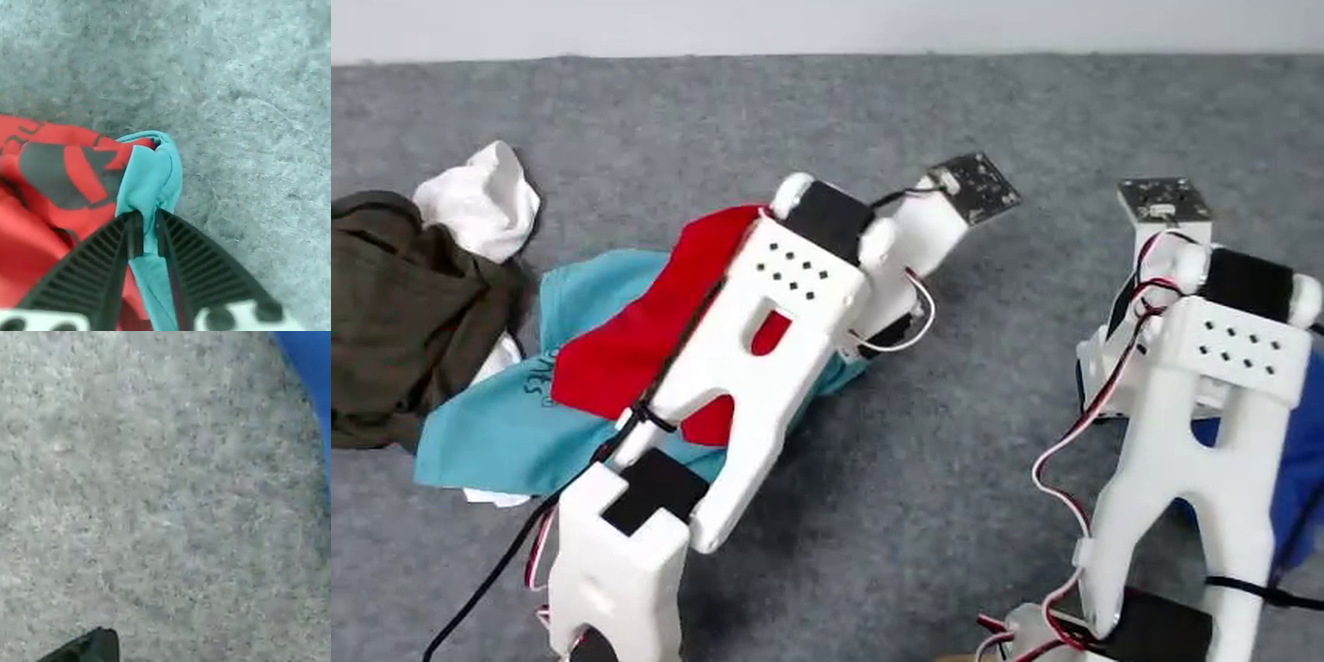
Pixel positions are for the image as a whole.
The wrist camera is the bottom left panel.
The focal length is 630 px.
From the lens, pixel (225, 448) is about 208 millimeters away.
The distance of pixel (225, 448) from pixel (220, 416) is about 11 millimeters.
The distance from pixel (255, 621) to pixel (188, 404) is 82 millimeters.
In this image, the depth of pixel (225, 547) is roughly 218 millimeters.
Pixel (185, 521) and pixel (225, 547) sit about 17 millimeters from each other.
